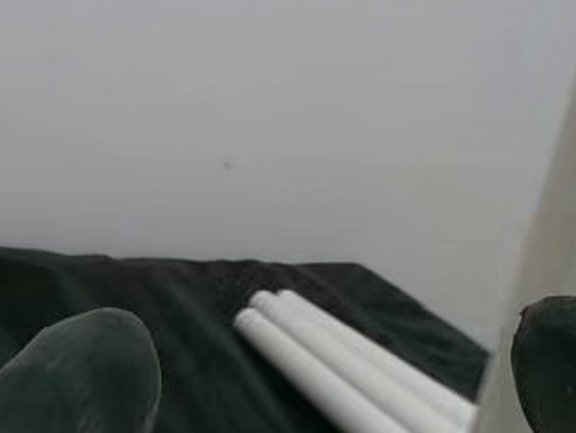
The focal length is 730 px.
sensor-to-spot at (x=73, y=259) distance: 63.9 cm
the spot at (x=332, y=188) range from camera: 81.1 cm
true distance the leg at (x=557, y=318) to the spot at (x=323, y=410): 48.2 cm
